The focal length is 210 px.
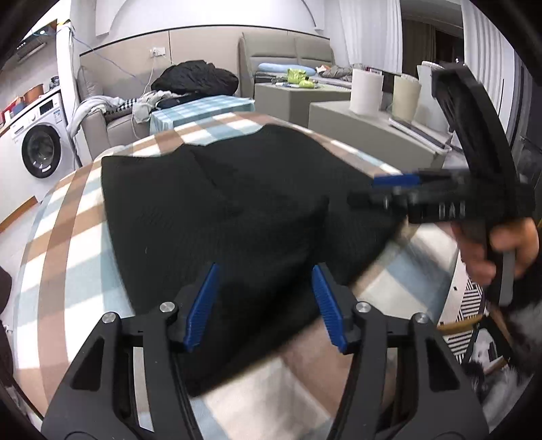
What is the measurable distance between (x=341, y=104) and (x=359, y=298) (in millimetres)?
613

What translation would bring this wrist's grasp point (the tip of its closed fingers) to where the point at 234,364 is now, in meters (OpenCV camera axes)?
(-0.022, 0.082, 0.002)

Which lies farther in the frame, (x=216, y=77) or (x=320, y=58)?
(x=320, y=58)

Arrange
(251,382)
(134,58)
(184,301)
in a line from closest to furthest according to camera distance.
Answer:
(184,301)
(251,382)
(134,58)

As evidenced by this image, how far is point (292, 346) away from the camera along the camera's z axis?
0.147m

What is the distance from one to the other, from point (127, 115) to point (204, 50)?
5.237 feet

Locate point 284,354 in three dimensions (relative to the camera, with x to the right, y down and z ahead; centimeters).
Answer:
(1.6, 11.3, 14.1)

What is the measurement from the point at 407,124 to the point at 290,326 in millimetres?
562

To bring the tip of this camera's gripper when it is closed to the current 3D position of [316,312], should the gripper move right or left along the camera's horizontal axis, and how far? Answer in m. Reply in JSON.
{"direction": "right", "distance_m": 0.046}

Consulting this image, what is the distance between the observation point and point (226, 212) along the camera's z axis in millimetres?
239

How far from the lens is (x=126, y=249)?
18.9cm

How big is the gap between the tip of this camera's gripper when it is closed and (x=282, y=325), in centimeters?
6.3

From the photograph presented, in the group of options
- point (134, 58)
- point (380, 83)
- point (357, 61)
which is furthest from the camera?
point (357, 61)

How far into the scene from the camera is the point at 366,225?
224 millimetres

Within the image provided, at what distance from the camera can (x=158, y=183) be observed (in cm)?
28.3

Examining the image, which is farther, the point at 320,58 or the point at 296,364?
the point at 320,58

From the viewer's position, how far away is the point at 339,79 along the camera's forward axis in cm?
240.4

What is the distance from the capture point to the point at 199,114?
1.147m

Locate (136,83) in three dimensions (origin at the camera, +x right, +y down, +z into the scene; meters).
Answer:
(-1.508, -1.541, 1.774)

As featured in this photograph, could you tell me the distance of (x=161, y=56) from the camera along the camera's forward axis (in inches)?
72.59

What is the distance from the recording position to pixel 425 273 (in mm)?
186

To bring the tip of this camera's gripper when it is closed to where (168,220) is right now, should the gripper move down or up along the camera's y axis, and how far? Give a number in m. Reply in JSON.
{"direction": "up", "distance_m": 0.028}

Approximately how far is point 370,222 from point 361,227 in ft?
0.055

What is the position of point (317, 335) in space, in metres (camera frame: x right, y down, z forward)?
(0.045, 0.103, 0.153)

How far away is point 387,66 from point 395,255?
392.6 cm

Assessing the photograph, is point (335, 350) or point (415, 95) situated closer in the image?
point (335, 350)

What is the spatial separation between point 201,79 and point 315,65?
266.7cm
